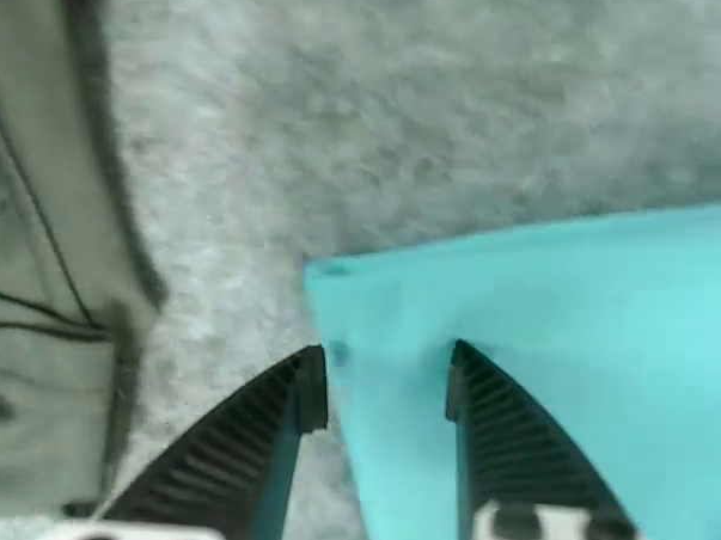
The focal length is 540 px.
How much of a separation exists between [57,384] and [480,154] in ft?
0.430

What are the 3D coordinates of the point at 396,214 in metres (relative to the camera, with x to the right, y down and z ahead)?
(0.009, -0.014, 0.141)

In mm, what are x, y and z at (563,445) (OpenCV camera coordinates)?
(36, 31, 97)

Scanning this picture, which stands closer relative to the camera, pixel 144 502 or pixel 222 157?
pixel 144 502

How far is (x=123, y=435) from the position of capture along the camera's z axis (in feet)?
0.567

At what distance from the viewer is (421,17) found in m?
0.121

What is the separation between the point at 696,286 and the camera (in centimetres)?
14.2

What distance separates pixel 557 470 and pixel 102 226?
11.7cm

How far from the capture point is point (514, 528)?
0.248 ft

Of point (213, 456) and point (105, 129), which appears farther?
point (105, 129)

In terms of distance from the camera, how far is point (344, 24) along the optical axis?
0.400ft

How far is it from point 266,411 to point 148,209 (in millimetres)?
66

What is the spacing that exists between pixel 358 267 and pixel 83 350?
0.261 feet

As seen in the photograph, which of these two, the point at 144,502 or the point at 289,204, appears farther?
the point at 289,204

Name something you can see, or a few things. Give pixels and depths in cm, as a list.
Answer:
- teal shirt (551,295): 13.9 cm

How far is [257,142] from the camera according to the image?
134 mm

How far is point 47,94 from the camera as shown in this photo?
4.92 inches

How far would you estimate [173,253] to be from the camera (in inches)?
5.75
